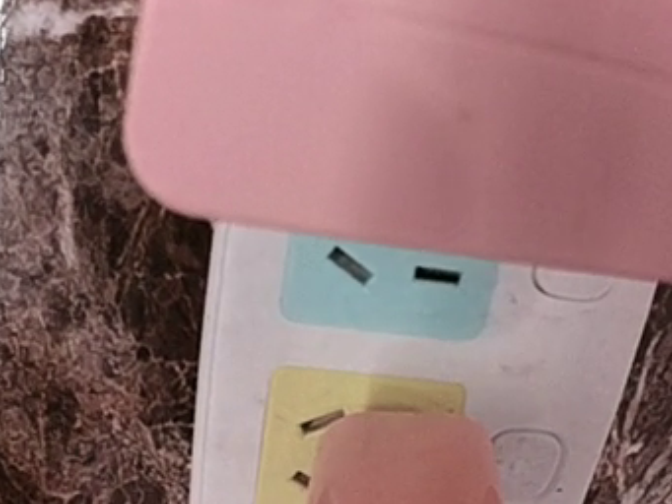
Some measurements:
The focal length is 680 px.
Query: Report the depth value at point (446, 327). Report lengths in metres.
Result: 0.110
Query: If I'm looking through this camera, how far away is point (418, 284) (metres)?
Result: 0.108
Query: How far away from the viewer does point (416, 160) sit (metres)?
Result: 0.040
